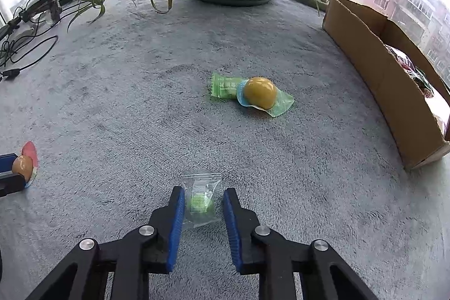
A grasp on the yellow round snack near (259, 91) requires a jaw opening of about 0.027 meters.
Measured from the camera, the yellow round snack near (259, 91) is 0.147 meters away.
